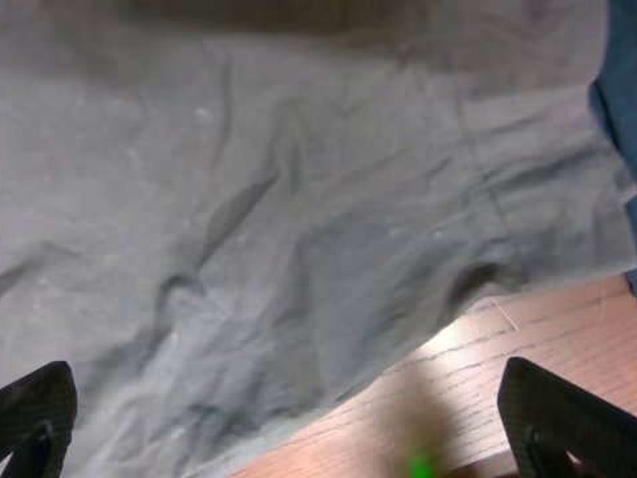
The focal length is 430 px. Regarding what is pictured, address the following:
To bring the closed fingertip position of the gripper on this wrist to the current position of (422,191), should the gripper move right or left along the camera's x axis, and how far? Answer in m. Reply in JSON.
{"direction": "right", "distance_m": 0.059}

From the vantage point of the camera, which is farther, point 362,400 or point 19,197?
point 362,400

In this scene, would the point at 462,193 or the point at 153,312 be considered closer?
the point at 462,193

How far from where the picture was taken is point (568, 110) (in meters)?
0.20

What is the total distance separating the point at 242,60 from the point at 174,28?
33mm

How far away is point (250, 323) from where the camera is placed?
0.25 m

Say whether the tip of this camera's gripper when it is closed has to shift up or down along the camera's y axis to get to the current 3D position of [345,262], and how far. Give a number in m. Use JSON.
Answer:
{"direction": "up", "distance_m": 0.022}

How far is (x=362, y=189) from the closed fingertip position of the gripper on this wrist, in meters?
0.14

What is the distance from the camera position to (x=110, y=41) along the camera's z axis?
19.0cm

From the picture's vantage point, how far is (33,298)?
242 millimetres

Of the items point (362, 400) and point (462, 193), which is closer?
point (462, 193)

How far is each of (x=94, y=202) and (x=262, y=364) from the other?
0.13 meters

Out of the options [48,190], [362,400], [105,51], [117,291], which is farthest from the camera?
[362,400]

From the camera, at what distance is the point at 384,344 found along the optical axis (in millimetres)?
255

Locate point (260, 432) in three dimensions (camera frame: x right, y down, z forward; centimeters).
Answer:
(-3.8, 12.7, 28.2)

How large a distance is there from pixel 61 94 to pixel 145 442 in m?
0.23

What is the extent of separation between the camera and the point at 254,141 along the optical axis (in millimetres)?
209

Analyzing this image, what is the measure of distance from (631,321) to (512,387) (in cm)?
20.4

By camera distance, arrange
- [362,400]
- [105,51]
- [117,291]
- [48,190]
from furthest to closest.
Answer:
[362,400]
[117,291]
[48,190]
[105,51]

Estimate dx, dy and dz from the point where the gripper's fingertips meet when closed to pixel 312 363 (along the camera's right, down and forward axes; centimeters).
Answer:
(0.4, 4.0, 16.6)

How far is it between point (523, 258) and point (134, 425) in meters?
0.26

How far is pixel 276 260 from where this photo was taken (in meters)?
0.23

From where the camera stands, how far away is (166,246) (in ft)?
0.75

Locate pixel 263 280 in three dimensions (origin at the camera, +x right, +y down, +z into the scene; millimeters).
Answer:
(-31, 23, 239)

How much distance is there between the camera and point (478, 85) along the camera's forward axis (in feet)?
0.66

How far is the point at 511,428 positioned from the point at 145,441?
267mm

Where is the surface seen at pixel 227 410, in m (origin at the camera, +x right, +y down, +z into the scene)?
(-0.059, 0.111, 0.275)
